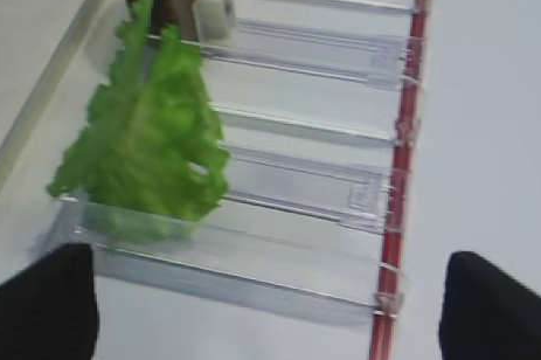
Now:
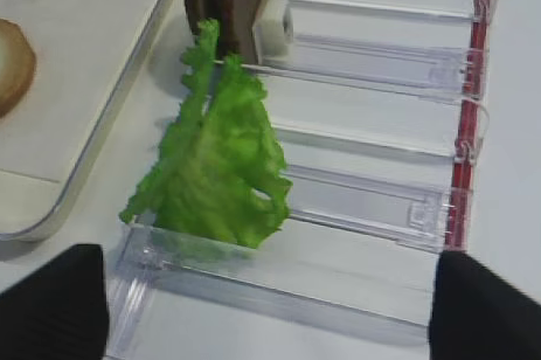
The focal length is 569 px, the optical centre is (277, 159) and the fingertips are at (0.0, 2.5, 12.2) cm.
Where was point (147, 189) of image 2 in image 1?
[75, 156]
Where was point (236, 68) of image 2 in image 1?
[173, 37]
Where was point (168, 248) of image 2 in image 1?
[102, 230]
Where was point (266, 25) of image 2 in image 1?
[207, 5]
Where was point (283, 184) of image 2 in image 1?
[220, 155]
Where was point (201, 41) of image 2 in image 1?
[135, 7]
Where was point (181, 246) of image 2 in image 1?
[116, 227]
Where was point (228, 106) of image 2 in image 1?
[163, 76]
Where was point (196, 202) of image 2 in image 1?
[131, 180]
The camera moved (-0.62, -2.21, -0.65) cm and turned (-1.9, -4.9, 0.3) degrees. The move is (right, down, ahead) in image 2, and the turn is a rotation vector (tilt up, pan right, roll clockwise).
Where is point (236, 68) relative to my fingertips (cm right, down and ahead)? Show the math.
Match in image 1: (173, 37)
Lens distortion: small
With the camera's turn undone = (173, 37) rotated by (1.9, 4.9, -0.3) degrees = (221, 19)
Parallax in y = 19 − 68 = -49 px
Pixels from centre = 19 − 159 = -140 px
Depth = (focal length × move down − pixels from centre × move ahead) ÷ parallax = (569 × (-2.21) − (-140) × (-0.65)) ÷ (-49) = (-1257.49 − 91) ÷ (-49) = -1348.49 ÷ (-49) = 27.5 cm
Right of the camera = (x − centre x) × depth ÷ focal length = (236 − 277) × 27.5 ÷ 569 = -2.0 cm
Down from the camera = (y − centre y) × depth ÷ focal length = (68 − 159) × 27.5 ÷ 569 = -4.4 cm
Offset = (right, down, depth) − fingertips = (-2.0, -4.4, 27.5) − (0.0, 2.5, 12.2) = (-2.0, -6.9, 15.3) cm
Is that point where the fingertips would close? no
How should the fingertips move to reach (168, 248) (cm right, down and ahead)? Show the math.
Match in image 1: (102, 230)
Lens distortion: small
With the camera's turn undone = (102, 230) rotated by (1.9, 4.9, -0.3) degrees = (155, 210)
Parallax in y = 210 − 248 = -38 px
Pixels from centre = 210 − 159 = 51 px
Depth = (focal length × move down − pixels from centre × move ahead) ÷ parallax = (569 × (-2.21) − 51 × (-0.65)) ÷ (-38) = (-1257.49 − (-33.15)) ÷ (-38) = -1224.34 ÷ (-38) = 32.2 cm
Right of the camera = (x − centre x) × depth ÷ focal length = (168 − 277) × 32.2 ÷ 569 = -6.2 cm
Down from the camera = (y − centre y) × depth ÷ focal length = (248 − 159) × 32.2 ÷ 569 = 5.0 cm
Offset = (right, down, depth) − fingertips = (-6.2, 5.0, 32.2) − (0.0, 2.5, 12.2) = (-6.2, 2.5, 20.0) cm
Is that point where the fingertips would close? no
